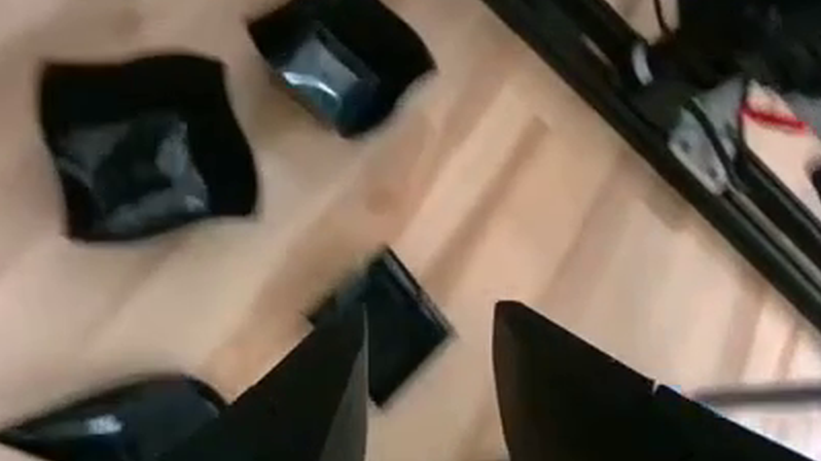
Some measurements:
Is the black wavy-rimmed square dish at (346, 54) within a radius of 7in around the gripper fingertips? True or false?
false
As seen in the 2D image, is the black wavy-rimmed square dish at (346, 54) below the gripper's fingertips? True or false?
false
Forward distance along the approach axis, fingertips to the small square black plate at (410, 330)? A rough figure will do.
~21cm
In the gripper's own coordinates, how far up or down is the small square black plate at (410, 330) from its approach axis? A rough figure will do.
down 12cm
